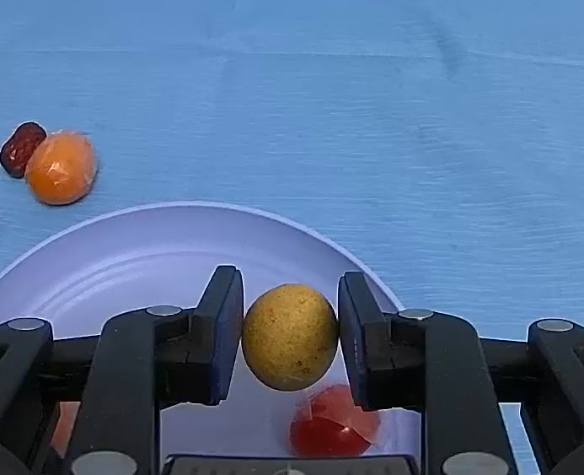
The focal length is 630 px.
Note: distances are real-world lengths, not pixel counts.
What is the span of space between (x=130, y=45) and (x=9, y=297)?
0.197 meters

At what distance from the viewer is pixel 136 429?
0.068 meters

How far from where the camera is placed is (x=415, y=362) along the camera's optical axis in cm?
9.8

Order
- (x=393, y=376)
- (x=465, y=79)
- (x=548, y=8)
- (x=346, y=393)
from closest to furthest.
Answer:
(x=393, y=376), (x=346, y=393), (x=465, y=79), (x=548, y=8)

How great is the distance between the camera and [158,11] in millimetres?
402

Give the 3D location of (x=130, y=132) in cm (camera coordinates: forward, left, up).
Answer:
(34.1, 9.1, 5.8)

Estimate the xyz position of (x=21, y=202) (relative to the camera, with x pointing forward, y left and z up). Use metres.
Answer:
(0.314, 0.144, 0.015)

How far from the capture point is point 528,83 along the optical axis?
345 mm

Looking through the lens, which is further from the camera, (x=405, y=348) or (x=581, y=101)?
(x=581, y=101)

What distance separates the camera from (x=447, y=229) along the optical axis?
29.3 centimetres

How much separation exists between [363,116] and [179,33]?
0.454 ft

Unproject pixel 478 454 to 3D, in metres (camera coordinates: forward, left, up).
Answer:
(0.063, -0.020, -0.024)

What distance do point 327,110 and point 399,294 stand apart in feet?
0.395

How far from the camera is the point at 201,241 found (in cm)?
28.0

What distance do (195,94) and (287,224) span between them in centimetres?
12.9

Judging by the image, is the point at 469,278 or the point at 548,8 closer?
the point at 469,278

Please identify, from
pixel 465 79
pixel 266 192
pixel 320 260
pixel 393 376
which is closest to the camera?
pixel 393 376

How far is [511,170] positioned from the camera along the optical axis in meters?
0.311

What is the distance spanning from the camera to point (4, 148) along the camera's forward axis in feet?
1.041

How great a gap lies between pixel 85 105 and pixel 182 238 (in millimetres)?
130

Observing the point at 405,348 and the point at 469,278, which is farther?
the point at 469,278

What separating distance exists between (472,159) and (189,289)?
0.516 ft

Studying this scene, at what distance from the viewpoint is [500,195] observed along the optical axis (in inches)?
11.89
